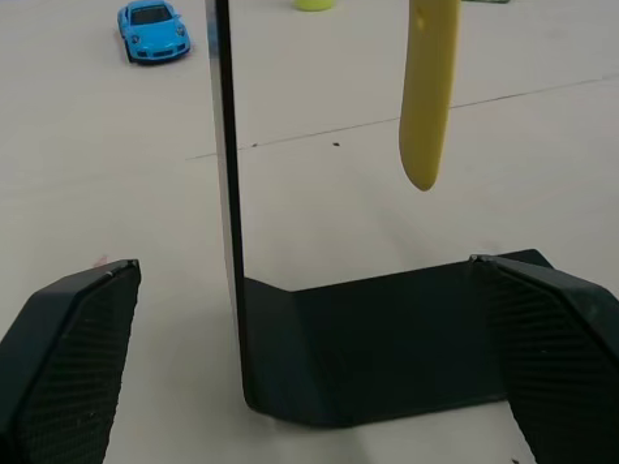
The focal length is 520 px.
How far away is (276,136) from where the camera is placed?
10.55 inches

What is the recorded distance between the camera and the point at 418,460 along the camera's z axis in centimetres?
13.5

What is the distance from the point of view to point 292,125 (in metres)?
0.277

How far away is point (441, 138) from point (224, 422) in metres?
0.095

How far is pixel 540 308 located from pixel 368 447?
0.075 m

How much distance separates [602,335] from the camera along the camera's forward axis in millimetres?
70

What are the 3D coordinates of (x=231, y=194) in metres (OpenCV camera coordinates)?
(-0.017, -0.008, 0.104)

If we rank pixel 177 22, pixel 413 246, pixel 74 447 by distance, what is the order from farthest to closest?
pixel 177 22
pixel 413 246
pixel 74 447

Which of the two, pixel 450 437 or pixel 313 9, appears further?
pixel 313 9

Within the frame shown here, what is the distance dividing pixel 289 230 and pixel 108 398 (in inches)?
5.22

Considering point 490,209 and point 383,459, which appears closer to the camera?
point 383,459

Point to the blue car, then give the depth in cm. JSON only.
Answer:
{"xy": [155, 26], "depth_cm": 35.7}

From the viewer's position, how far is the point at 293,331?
16.1 centimetres

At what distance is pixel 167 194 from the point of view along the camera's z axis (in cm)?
22.9

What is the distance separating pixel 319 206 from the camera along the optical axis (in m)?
0.222

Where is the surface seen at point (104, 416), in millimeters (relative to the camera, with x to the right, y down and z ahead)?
(-33, 30, 80)

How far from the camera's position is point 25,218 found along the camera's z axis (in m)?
0.217

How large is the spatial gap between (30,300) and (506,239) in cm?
17.7
